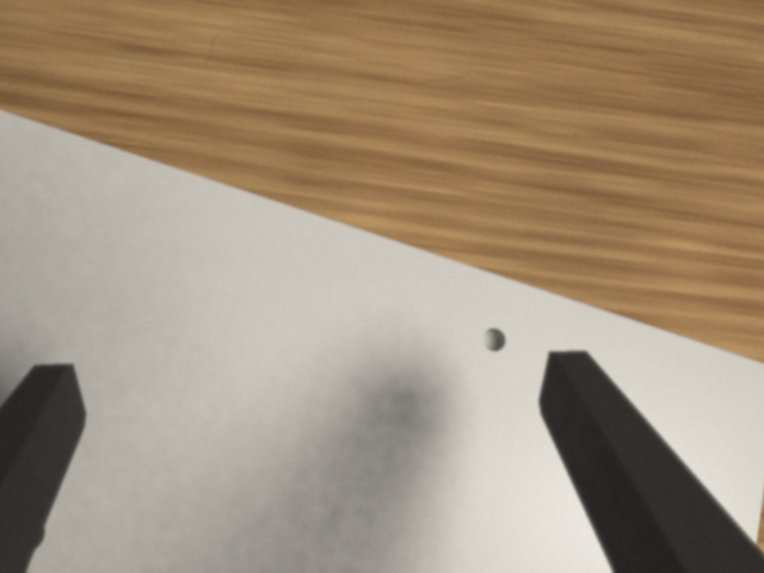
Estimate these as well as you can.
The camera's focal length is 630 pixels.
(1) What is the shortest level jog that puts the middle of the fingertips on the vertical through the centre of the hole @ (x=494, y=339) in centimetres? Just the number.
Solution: 4
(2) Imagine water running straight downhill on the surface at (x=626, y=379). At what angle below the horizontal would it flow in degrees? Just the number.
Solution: 0
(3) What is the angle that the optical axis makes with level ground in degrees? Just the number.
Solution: 73
